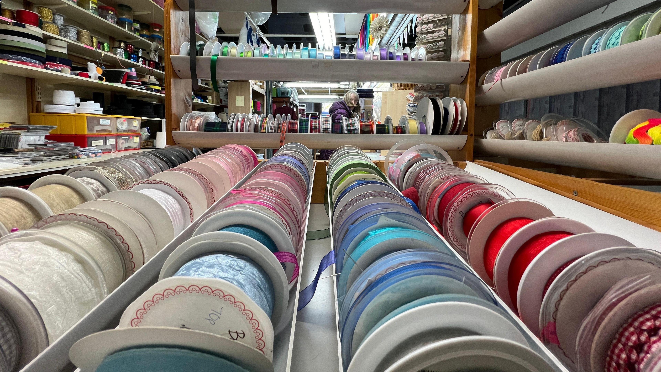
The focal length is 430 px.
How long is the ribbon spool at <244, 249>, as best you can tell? around 12.1 centimetres
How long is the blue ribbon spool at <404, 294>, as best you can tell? around 11.9 centimetres
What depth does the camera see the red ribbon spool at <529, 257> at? around 51.7 centimetres
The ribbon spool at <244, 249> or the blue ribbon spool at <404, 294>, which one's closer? the blue ribbon spool
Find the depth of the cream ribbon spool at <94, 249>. around 51.1 centimetres
